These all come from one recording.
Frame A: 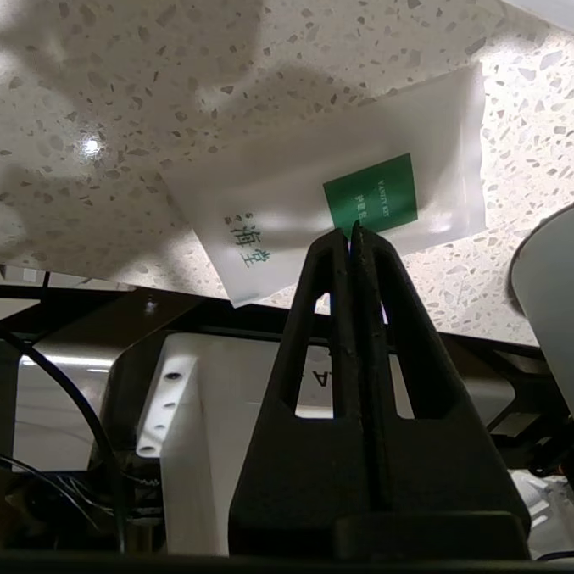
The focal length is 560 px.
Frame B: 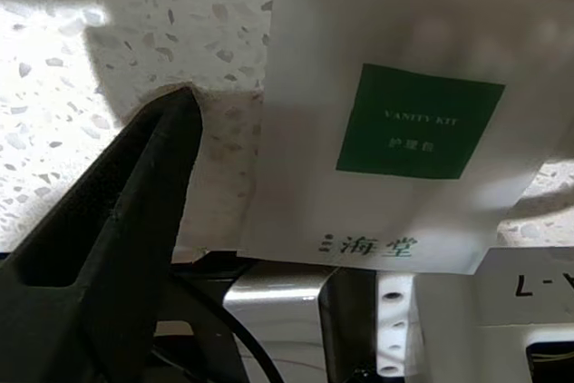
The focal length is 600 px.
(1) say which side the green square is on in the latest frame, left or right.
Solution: right
